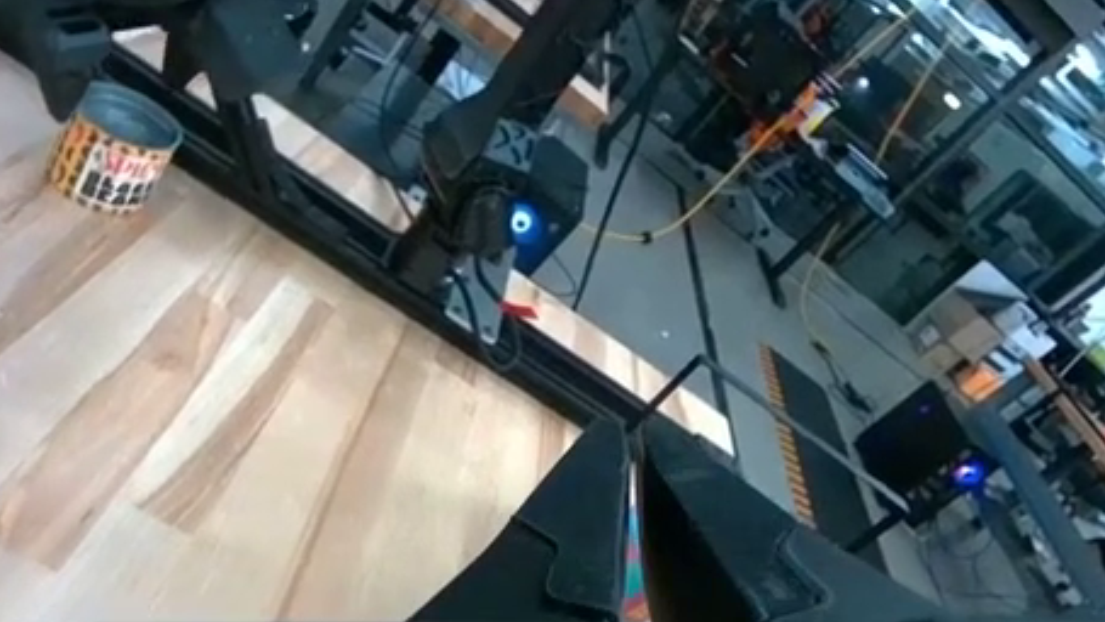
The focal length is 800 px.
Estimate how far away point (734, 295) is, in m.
4.18
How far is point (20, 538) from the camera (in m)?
0.35
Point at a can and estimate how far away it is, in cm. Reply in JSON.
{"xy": [120, 139], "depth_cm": 49.7}
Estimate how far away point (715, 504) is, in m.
0.08
